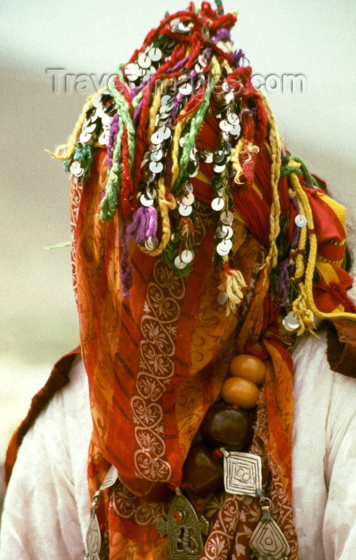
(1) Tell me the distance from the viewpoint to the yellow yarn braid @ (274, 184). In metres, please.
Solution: 1.142m
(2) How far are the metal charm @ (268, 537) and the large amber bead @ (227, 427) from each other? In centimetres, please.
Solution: 12.4cm
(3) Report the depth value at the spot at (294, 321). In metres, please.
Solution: 1.152m
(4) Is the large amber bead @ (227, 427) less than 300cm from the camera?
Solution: Yes
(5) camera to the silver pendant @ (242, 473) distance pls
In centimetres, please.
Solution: 113.5cm
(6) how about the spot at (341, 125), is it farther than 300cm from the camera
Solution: No
